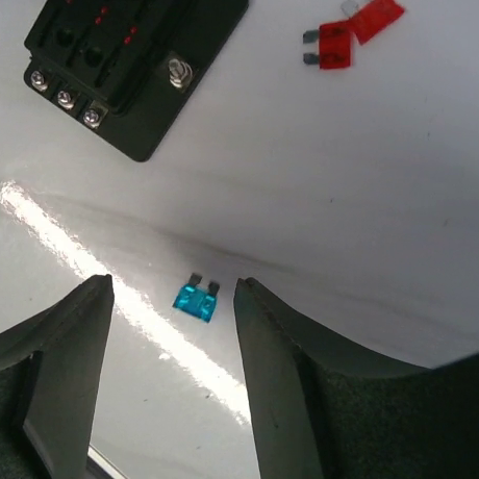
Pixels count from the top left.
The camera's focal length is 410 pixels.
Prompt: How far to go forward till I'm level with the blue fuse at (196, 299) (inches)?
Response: Roughly 0.7in

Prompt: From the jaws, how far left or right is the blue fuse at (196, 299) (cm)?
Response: 1.3cm right

